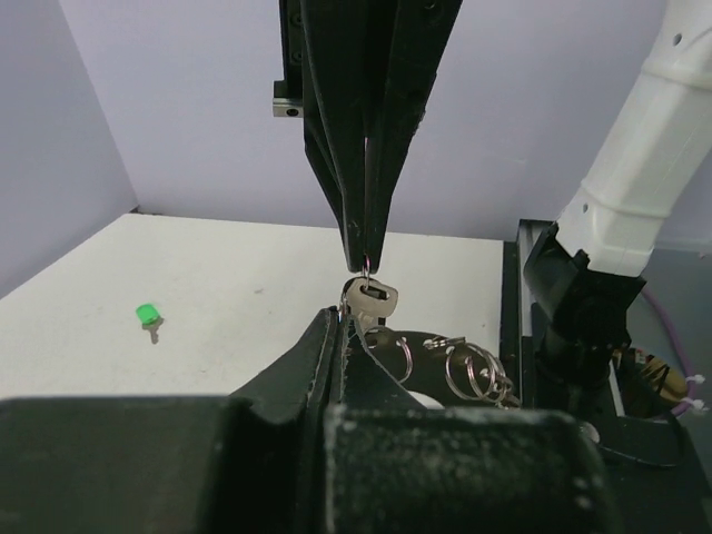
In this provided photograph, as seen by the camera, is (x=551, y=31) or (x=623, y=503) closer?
(x=623, y=503)

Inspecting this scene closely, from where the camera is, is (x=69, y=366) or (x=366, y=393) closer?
(x=366, y=393)

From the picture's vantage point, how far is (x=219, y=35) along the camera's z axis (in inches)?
25.50

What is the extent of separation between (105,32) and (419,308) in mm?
664

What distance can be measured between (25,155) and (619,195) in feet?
2.563

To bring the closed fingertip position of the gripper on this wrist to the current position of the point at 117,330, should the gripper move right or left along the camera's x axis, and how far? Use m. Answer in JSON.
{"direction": "left", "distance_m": 0.298}

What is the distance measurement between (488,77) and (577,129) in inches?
5.50

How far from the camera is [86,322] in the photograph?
0.574m

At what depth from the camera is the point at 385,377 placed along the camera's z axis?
9.0 centimetres

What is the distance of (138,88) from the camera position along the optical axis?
73.8cm

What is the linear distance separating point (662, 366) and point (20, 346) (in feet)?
2.437

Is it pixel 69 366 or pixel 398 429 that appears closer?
pixel 398 429

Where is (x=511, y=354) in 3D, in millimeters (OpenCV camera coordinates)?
(170, 89, 472)

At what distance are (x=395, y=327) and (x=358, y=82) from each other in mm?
382

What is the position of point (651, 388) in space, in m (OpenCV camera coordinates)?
(0.290, 0.114, 0.422)

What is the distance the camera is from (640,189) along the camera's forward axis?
0.993 feet

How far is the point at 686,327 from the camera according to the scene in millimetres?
481

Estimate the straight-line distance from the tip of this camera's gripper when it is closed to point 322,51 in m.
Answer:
0.097

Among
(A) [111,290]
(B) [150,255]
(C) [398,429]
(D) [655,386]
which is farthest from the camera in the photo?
(B) [150,255]

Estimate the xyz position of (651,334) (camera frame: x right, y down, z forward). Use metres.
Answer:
(0.332, 0.069, 0.482)

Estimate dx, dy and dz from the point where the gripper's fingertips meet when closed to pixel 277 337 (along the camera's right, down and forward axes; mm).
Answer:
(-86, 61, 372)

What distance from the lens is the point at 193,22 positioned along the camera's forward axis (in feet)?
2.126

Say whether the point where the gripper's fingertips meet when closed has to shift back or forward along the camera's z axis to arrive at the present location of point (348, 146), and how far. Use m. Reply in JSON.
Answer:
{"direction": "forward", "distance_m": 0.030}

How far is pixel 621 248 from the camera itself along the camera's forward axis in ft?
1.068

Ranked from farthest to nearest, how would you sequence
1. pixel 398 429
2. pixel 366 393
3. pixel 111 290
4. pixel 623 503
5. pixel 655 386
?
1. pixel 111 290
2. pixel 655 386
3. pixel 623 503
4. pixel 366 393
5. pixel 398 429

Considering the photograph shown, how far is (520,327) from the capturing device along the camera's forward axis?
497mm

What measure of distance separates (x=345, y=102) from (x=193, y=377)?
0.398m
